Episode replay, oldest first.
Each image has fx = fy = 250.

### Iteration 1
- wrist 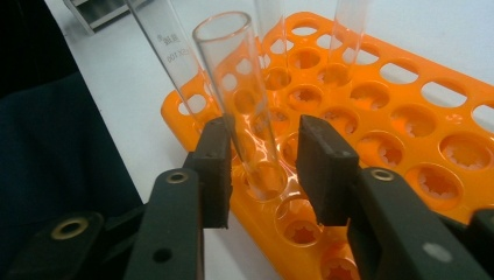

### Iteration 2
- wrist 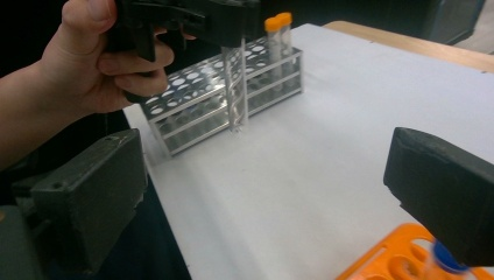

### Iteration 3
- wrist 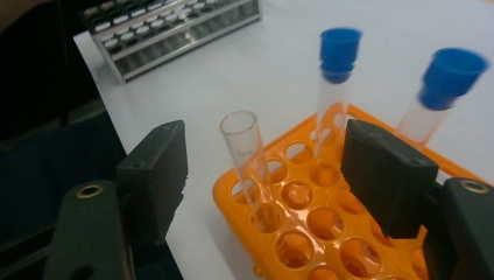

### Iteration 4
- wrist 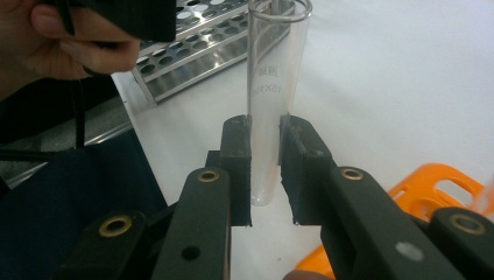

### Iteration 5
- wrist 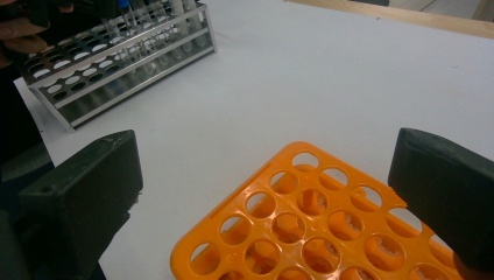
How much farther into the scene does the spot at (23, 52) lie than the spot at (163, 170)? Approximately 49 mm.
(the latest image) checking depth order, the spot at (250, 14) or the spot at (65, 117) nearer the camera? Going with the spot at (65, 117).
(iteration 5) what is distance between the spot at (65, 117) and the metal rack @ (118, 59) About 97 mm.
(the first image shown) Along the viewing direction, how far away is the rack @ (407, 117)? I'd estimate 117 mm.
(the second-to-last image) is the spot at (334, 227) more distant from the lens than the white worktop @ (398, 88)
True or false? False
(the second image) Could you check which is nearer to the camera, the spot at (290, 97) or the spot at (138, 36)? The spot at (138, 36), I think.
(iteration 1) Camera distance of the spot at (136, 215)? It's 69 mm away.
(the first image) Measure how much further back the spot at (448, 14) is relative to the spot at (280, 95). 82 mm behind.
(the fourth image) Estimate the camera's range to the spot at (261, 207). 208 mm, roughly.
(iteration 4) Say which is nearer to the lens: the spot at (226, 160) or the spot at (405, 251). The spot at (405, 251) is closer.
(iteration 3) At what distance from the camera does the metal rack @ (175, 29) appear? Depth: 346 mm.
